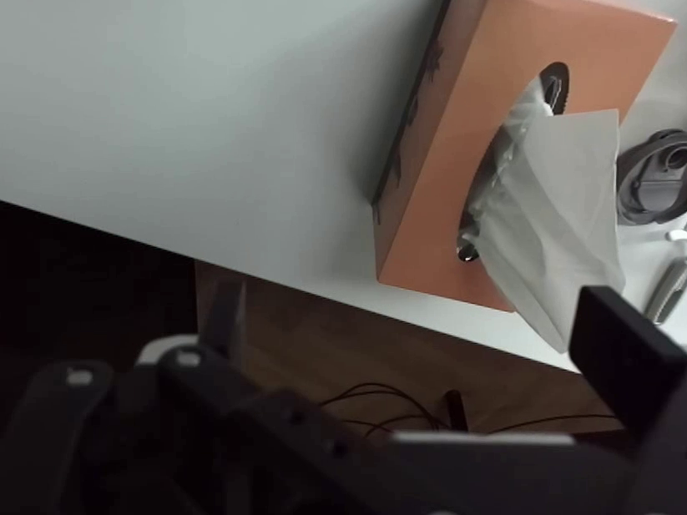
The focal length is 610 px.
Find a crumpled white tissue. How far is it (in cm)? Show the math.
Pixel: (565, 199)
Opposite edges: (513, 307), (610, 110)
Span in the image = √((610 − 513)² + (307 − 110)²) = 220 px
Actual span ≈ 14.0 cm
Distance from the camera = focal length × actual span ÷ span in the image = 610 × 14.0 ÷ 220 = 38.8 cm
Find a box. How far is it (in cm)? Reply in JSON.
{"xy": [603, 40], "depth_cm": 37.4}
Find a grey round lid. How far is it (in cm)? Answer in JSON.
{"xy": [664, 178], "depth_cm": 53.4}
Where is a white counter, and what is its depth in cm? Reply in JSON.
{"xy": [93, 91], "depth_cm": 54.1}
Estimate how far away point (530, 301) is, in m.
0.399
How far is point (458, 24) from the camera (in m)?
0.416
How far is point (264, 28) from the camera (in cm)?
50.3
